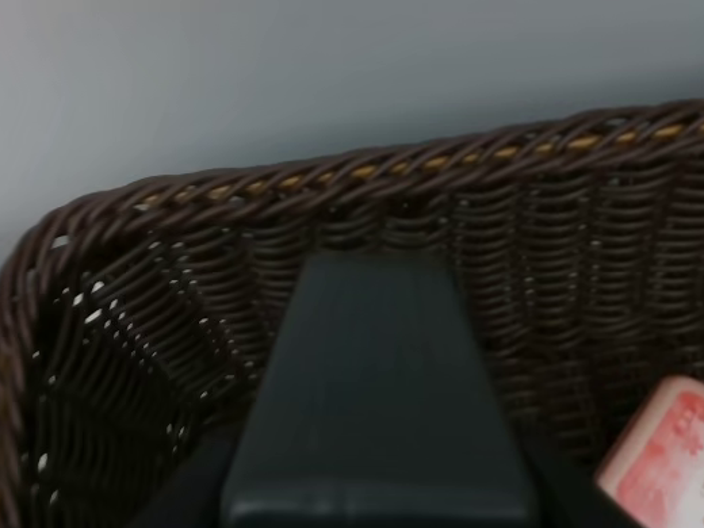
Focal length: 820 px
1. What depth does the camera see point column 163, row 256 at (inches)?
9.5 inches
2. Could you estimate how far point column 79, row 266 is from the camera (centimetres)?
22.8 centimetres
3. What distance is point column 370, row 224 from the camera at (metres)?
0.238 metres
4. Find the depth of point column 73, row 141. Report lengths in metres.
0.296 metres
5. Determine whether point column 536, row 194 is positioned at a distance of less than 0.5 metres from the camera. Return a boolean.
True
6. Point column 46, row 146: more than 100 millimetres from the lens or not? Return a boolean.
True
